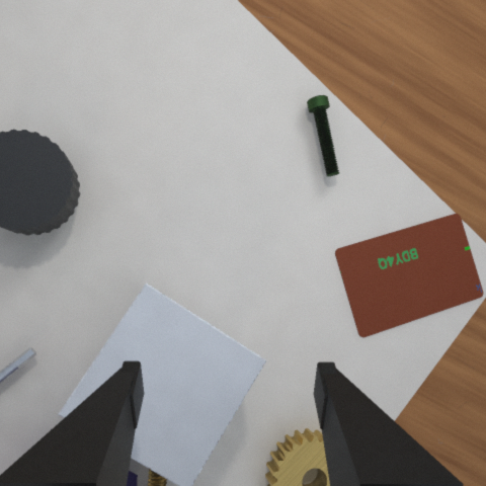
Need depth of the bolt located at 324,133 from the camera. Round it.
11 inches
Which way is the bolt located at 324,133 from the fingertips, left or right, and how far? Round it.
right 2 inches
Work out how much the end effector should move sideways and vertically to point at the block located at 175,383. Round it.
left 1 inch; down 1 inch
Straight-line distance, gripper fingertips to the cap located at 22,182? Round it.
5 inches
